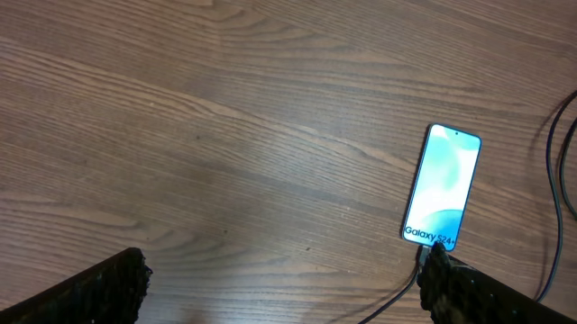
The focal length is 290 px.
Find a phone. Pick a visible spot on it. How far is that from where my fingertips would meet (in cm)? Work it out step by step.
Where the fingertips would meet: pixel (286, 265), depth ≈ 9.5 cm
Phone: pixel (449, 157), depth ≈ 38.2 cm
Ahead = object depth − fingertip depth = 38.2 − 9.5 = 28.7 cm
Right of the fingertips ≈ 21.1 cm
Down from the fingertips ≈ -4.1 cm
Distance = √(ahead² + right² + down²) = √(28.7² + 21.1² + (-4.1)²) = 35.9 cm
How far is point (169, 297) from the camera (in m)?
0.348
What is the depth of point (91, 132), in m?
0.341
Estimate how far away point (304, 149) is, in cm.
36.9
